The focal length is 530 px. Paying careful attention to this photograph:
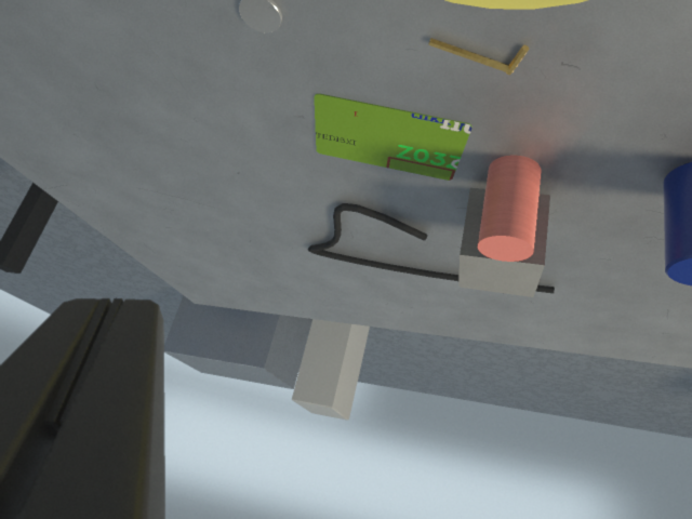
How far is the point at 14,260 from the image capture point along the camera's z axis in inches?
72.18

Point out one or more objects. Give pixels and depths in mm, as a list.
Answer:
- cube (496, 270): 320 mm
- cylinder (510, 209): 280 mm
- hex key (480, 57): 237 mm
- card (389, 136): 304 mm

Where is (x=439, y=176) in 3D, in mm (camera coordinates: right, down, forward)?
(57, -51, 327)

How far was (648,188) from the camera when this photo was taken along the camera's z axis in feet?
0.97

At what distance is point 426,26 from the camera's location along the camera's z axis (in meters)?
0.23

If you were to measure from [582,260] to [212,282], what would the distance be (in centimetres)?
40.2

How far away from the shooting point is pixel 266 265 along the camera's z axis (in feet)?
1.74

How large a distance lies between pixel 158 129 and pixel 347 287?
0.810 ft

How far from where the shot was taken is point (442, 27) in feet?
0.76

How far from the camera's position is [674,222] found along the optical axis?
0.861ft

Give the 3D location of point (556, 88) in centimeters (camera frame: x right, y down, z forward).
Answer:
(9.7, -7.9, 24.6)

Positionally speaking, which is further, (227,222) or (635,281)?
(227,222)

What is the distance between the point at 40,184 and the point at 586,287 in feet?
1.55

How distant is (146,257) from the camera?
59.2 cm

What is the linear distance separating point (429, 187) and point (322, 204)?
88 mm

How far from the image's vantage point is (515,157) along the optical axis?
0.29m

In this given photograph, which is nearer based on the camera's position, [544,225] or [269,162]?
[544,225]

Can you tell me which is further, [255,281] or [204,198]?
[255,281]
